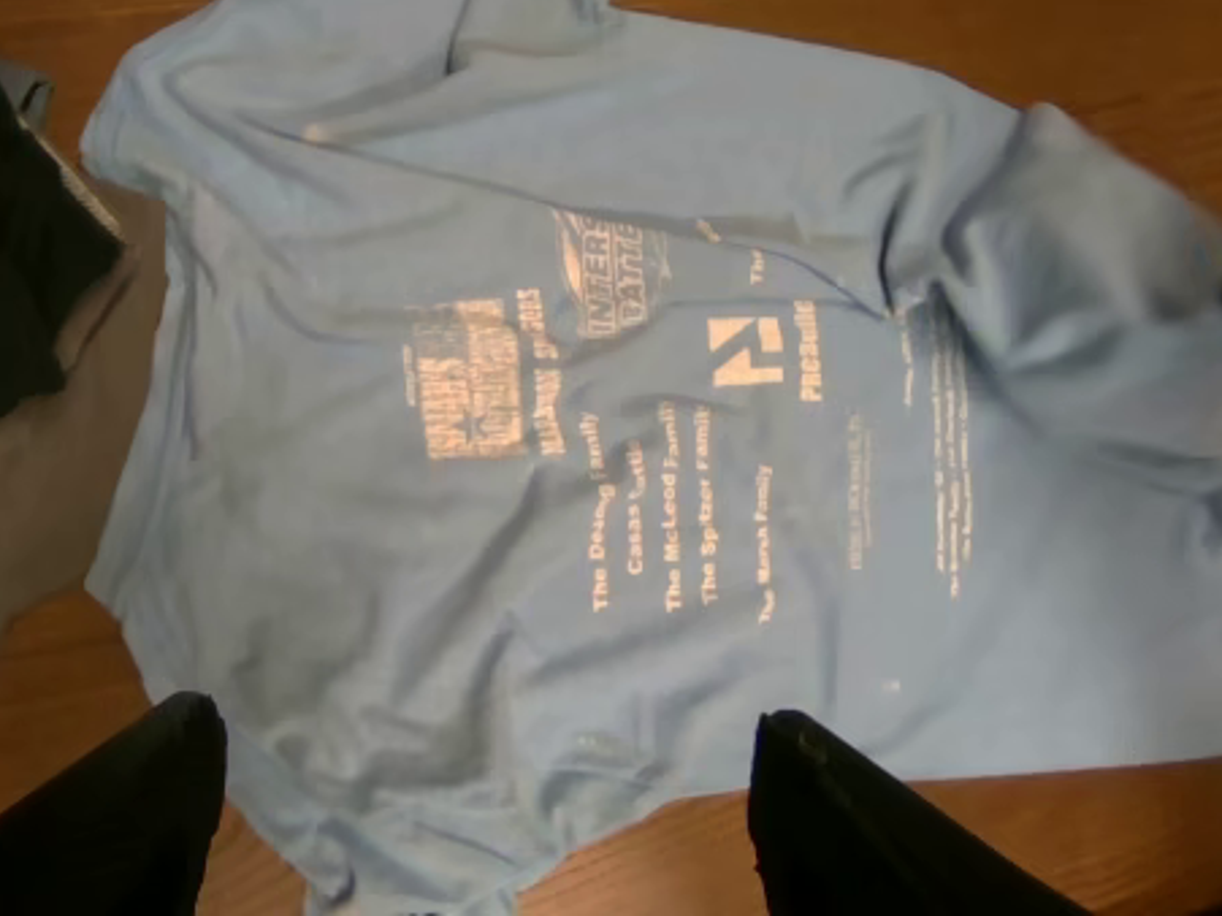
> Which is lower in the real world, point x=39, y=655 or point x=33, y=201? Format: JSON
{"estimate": "point x=39, y=655"}
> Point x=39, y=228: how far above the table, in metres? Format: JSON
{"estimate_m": 0.119}
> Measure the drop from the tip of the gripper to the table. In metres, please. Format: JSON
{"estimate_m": 0.338}
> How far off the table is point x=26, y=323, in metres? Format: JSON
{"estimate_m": 0.121}
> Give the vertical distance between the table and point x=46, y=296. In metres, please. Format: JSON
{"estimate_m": 0.115}
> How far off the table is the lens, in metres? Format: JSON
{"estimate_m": 0.432}
